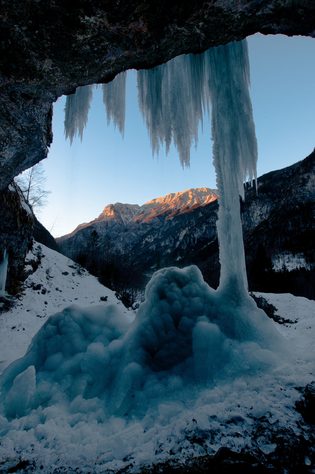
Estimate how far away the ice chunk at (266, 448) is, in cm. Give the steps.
Opposite edges: (259, 448), (277, 445)
Actual size ≈ 12.7 cm
Size in the image = √((277 − 259)² + (448 − 445)²) = 18 px
Focal length ≈ 190 px
Distance from the camera = focal length × actual size / size in the image = 190 × 12.7 / 18 = 134.1 cm
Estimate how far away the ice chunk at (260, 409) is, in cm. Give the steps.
Opposite edges: (265, 403), (254, 417)
Actual size ≈ 16.6 cm
Size in the image = √((265 − 254)² + (417 − 403)²) = 18 px
Distance from the camera = focal length × actual size / size in the image = 190 × 16.6 / 18 = 175.2 cm
